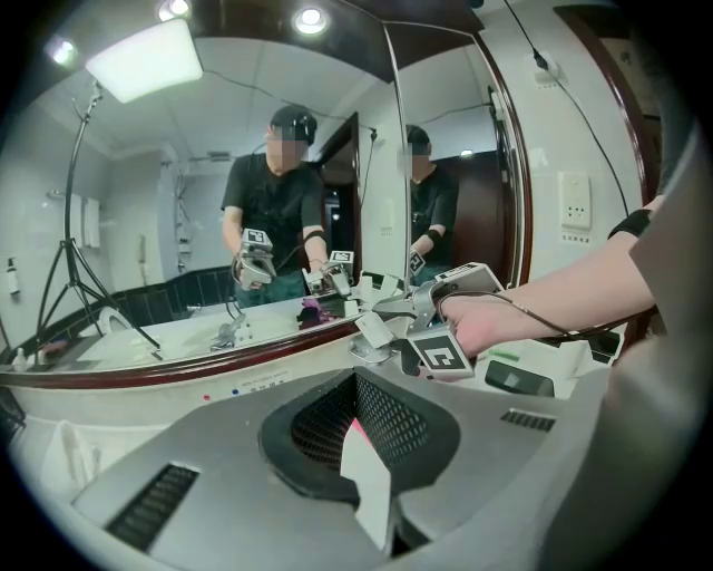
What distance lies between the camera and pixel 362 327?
0.320 m

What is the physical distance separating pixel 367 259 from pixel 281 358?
83.5cm

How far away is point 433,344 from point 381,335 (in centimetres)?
17.7

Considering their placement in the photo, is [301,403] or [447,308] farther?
[447,308]

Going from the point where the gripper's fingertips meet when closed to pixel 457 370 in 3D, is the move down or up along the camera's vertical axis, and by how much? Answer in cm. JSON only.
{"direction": "down", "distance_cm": 3.3}

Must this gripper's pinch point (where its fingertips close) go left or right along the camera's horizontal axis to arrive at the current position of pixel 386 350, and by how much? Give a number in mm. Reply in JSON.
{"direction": "right", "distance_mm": 55}

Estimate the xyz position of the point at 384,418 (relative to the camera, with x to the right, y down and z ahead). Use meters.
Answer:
(0.016, 0.070, 0.071)

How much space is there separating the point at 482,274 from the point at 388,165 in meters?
0.814

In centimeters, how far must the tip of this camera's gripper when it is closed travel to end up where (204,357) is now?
26.3

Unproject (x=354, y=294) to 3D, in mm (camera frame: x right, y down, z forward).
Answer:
(8, 70, 883)

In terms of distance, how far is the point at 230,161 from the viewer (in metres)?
1.436

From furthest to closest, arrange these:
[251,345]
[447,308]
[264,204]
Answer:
[264,204], [251,345], [447,308]

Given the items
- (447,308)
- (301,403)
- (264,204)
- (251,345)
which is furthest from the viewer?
(264,204)

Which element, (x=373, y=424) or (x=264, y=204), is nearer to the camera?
(x=373, y=424)

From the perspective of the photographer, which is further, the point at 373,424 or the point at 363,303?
the point at 363,303

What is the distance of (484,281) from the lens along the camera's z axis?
17.0 centimetres

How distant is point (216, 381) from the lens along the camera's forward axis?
0.205 metres

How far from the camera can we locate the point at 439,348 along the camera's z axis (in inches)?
5.58

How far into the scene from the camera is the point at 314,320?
1.959 feet

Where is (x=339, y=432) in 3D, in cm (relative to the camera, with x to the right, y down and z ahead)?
(-0.8, 8.9, 7.9)

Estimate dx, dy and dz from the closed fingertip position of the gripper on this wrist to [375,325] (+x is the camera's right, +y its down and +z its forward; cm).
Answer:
(3.6, 3.1, 20.9)

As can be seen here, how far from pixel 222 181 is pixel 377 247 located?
6.699ft

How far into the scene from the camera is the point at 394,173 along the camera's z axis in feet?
2.364

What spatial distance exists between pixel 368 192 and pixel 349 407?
100.9 centimetres

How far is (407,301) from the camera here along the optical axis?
240mm

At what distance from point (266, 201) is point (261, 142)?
131.8cm

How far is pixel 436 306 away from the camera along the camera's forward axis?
0.582 ft
